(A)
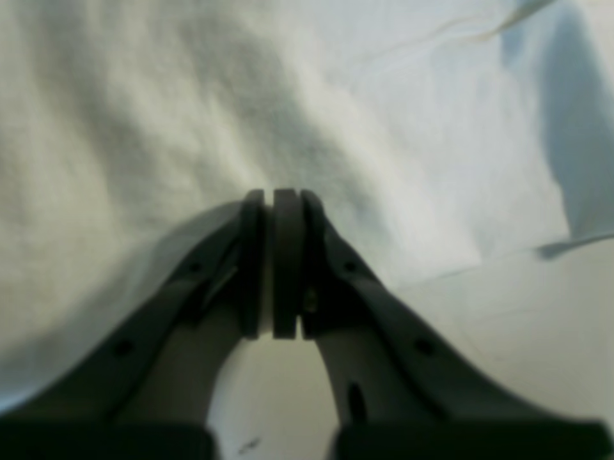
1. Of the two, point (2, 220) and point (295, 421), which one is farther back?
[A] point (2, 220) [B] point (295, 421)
B
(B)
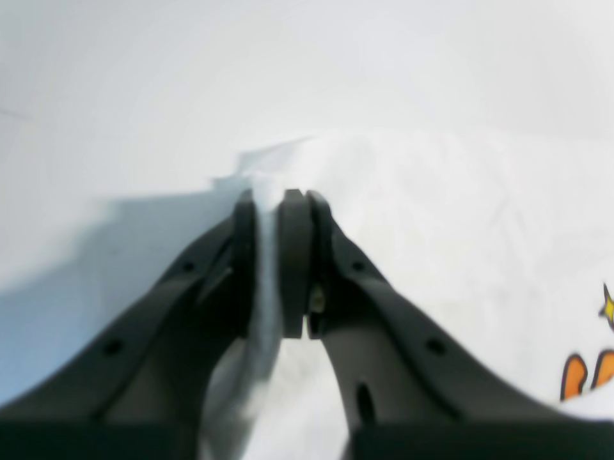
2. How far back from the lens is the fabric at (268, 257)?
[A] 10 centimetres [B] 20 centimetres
A
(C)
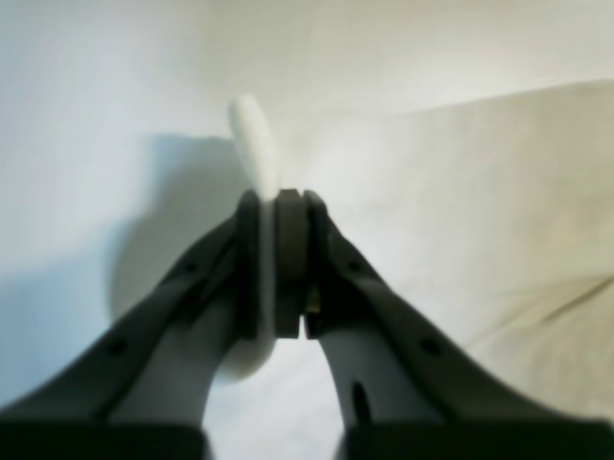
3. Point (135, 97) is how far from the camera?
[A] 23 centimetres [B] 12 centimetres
B
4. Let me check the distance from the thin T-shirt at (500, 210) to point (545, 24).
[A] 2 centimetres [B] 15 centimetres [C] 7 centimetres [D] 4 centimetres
C
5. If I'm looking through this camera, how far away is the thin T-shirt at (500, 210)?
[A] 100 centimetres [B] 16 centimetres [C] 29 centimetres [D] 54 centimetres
B
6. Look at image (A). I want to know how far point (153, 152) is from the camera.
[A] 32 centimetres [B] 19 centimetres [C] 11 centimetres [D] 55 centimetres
C
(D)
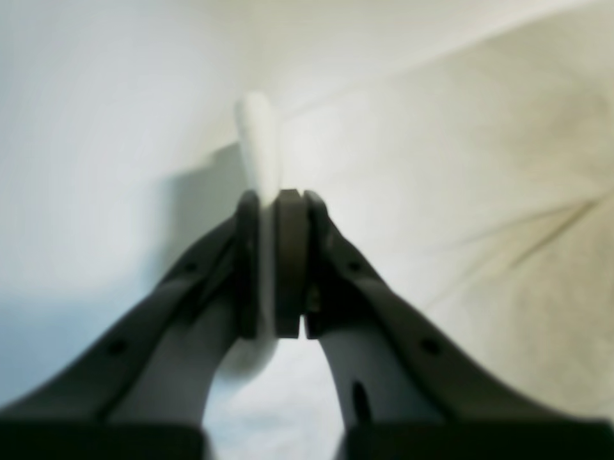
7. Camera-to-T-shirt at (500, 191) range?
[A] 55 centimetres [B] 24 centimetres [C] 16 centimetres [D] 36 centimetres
C
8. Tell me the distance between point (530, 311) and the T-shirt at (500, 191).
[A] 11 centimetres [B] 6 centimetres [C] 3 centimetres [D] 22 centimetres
B
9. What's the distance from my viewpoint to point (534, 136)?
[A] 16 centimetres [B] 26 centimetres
A
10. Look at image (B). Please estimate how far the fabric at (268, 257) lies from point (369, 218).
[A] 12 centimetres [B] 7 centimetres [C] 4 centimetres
B
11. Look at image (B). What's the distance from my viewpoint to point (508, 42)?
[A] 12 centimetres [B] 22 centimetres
B
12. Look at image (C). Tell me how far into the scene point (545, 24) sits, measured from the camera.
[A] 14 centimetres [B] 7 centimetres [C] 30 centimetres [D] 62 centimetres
A
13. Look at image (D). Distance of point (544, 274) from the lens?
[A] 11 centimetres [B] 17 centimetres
B
